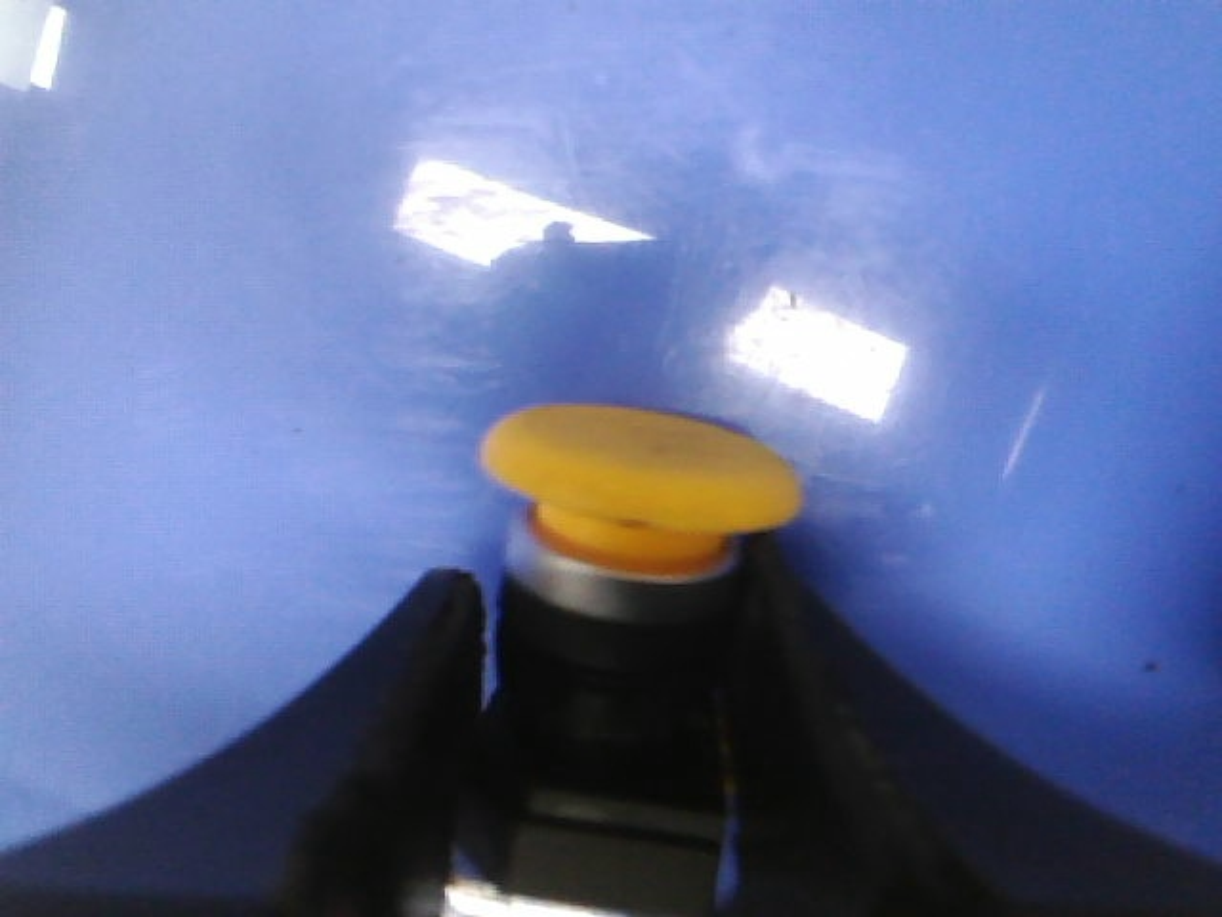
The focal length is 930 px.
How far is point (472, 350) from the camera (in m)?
0.13
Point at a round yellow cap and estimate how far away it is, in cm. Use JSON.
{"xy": [646, 491], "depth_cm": 11.3}
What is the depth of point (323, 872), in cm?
6.0
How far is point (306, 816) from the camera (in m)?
0.06
